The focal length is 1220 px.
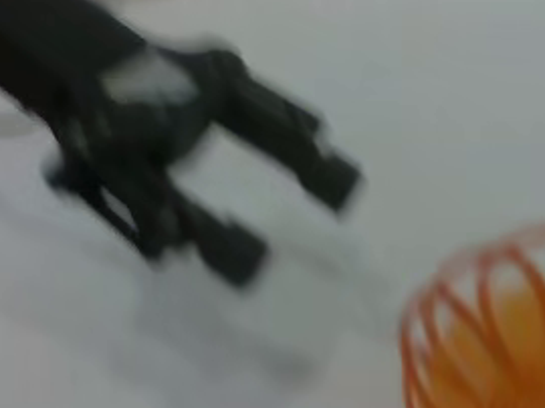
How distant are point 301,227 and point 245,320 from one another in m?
0.067

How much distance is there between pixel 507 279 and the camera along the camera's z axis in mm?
460

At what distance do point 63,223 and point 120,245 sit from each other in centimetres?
3.3

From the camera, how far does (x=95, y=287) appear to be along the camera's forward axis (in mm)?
483

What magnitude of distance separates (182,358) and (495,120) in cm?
21.7

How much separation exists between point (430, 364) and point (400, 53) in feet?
0.984

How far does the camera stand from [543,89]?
601mm

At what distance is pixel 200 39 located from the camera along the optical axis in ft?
2.265

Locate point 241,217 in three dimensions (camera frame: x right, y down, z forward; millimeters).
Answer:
(-13, 6, 521)

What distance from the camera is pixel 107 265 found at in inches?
19.56

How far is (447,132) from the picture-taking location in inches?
22.51

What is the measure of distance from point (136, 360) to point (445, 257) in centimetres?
13.0

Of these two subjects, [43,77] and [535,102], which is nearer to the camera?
[43,77]

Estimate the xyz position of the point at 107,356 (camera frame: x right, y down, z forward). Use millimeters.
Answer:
(-60, 56, 445)

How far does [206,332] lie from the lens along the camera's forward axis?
0.452 m

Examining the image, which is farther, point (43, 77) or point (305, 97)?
point (305, 97)

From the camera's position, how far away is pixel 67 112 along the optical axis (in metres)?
0.379

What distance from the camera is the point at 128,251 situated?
0.505 metres

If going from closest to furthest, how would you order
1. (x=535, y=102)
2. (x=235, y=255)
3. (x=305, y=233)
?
(x=235, y=255), (x=305, y=233), (x=535, y=102)

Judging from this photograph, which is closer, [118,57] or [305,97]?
[118,57]

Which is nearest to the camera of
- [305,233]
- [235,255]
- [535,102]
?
[235,255]

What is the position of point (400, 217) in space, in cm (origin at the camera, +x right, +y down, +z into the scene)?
(5.4, 0.5, 51.1)

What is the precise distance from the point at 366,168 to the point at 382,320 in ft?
0.380
